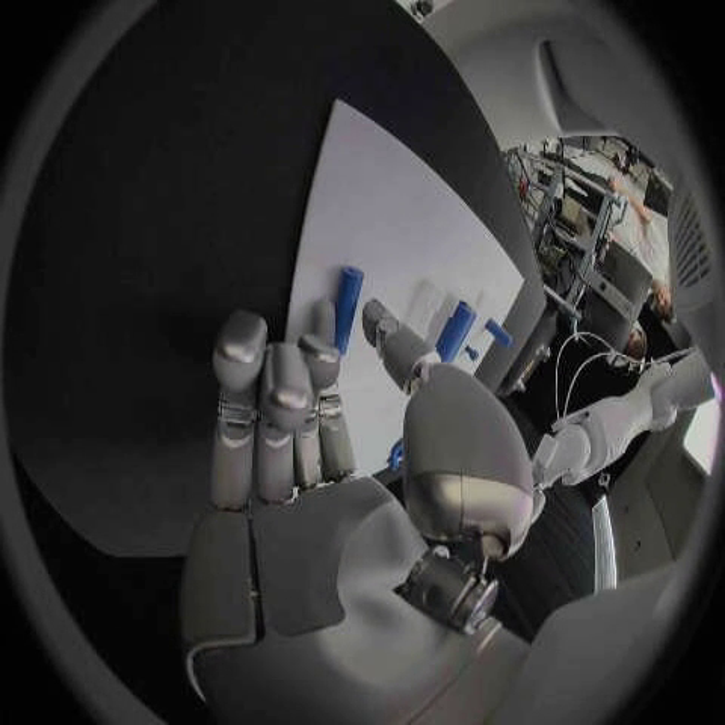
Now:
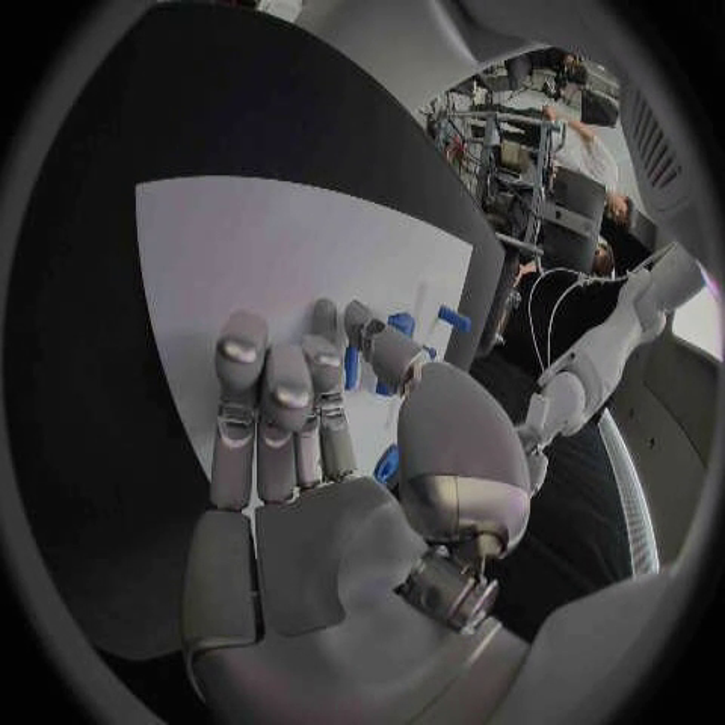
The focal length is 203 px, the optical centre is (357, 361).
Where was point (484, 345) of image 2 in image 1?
[505, 385]
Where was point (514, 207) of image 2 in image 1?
[563, 265]
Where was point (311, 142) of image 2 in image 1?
[444, 144]
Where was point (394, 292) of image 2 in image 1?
[463, 284]
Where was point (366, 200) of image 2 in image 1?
[464, 202]
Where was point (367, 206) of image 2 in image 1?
[465, 207]
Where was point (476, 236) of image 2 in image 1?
[528, 271]
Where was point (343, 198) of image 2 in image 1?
[453, 194]
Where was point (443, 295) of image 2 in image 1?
[493, 309]
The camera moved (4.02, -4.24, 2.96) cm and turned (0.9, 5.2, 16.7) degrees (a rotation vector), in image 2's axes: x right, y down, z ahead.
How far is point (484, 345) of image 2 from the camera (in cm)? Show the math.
Match in image 1: (505, 385)
Lens distortion: too large to triangulate
Depth ≈ 125.6 cm
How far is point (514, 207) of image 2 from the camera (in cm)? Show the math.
Match in image 1: (563, 265)
Lens distortion: too large to triangulate
Depth ≈ 109.8 cm
